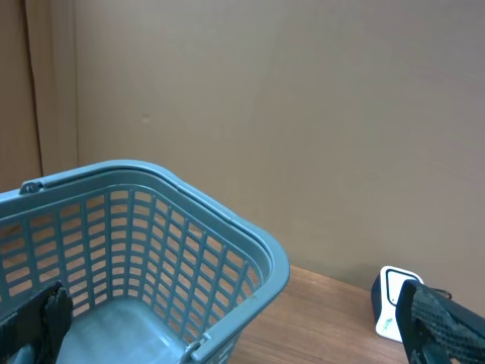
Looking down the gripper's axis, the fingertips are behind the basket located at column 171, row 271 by 33.1 centimetres.
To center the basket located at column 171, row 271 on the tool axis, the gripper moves 9.9 centimetres to the left and 28.1 centimetres down.
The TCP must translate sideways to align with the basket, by 9.9 centimetres to the left.
